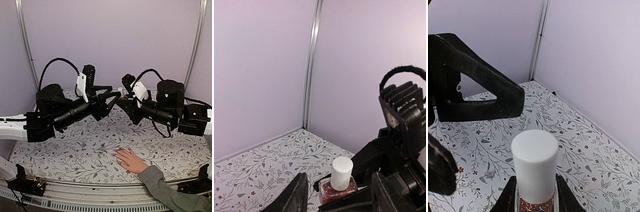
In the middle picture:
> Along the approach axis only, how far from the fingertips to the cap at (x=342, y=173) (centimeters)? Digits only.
1
